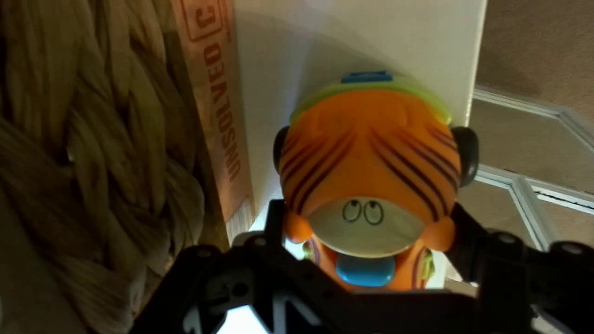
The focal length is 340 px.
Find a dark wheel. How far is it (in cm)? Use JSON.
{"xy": [465, 136], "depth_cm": 15.5}
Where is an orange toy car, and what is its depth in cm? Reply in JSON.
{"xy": [374, 160], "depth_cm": 13.2}
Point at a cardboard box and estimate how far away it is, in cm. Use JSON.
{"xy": [201, 45], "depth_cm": 14.8}
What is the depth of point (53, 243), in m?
0.079
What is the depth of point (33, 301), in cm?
7.4
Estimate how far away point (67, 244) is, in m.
0.082
